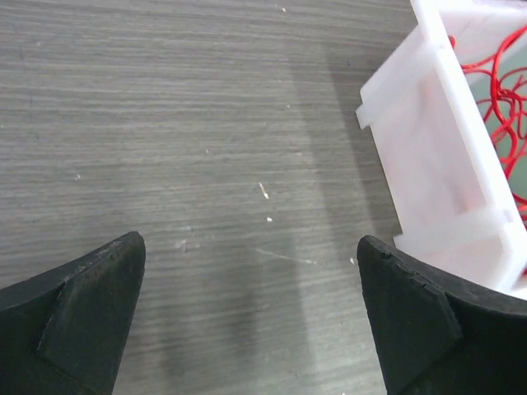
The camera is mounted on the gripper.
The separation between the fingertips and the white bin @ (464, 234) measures eleven centimetres.
